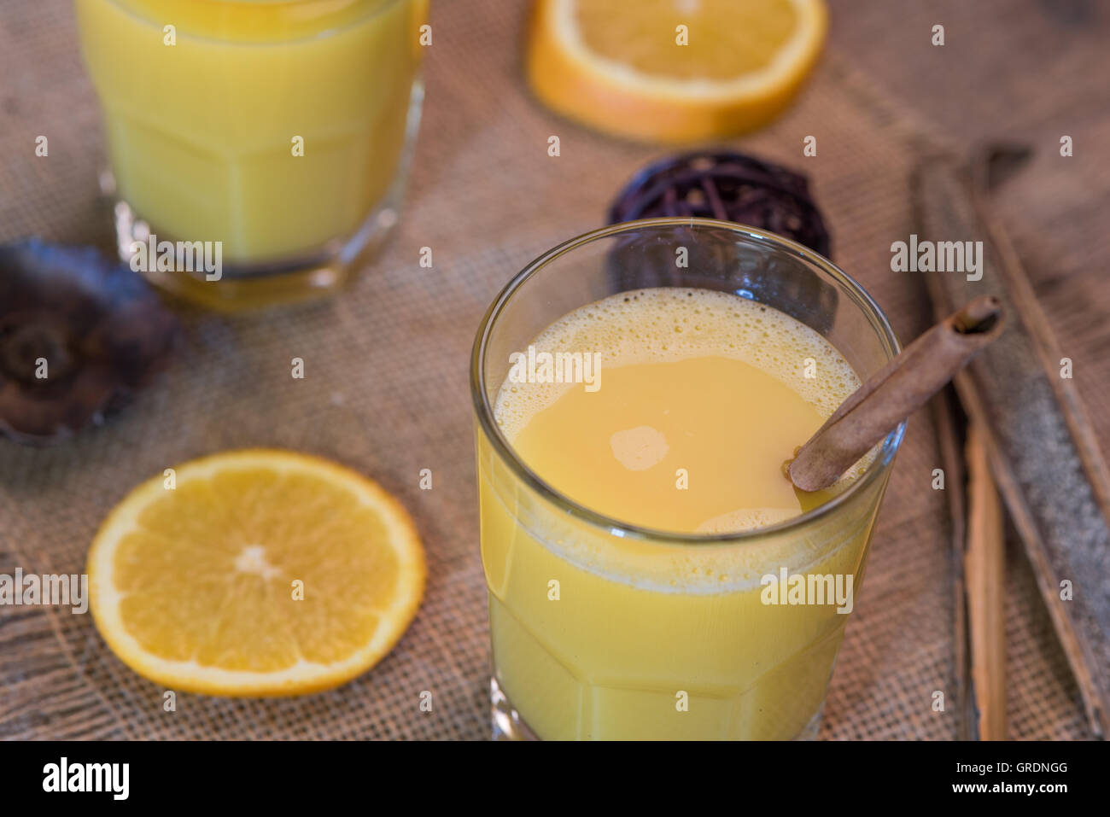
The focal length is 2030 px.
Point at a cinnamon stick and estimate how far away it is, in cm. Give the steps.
Location: (986, 590)
Opposite edges: (977, 425), (992, 738)
Size in the image = sqrt((992 - 977)^2 + (738 - 425)^2) = 313 px
True size: about 7.1 cm
Depth = focal length * true size / size in the image = 2030 * 7.1 / 313 = 46.0 cm
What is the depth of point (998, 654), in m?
0.449
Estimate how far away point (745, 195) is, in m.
0.466
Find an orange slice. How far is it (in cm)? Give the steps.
Location: (256, 576)
Opposite edges: (90, 583), (423, 566)
Size in the image = sqrt((423 - 90)^2 + (583 - 566)^2) = 333 px
True size: about 7.4 cm
Depth = focal length * true size / size in the image = 2030 * 7.4 / 333 = 45.1 cm
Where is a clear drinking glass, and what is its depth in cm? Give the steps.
Location: (631, 618)
Opposite edges: (635, 734), (698, 218)
Size in the image = sqrt((698 - 635)^2 + (734 - 218)^2) = 520 px
True size: about 10.1 cm
Depth = focal length * true size / size in the image = 2030 * 10.1 / 520 = 39.4 cm
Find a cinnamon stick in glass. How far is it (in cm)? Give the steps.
Location: (895, 393)
Opposite edges: (792, 481), (997, 302)
Size in the image = sqrt((997 - 792)^2 + (481 - 302)^2) = 272 px
True size: about 4.7 cm
Depth = focal length * true size / size in the image = 2030 * 4.7 / 272 = 35.1 cm
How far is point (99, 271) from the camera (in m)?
0.493
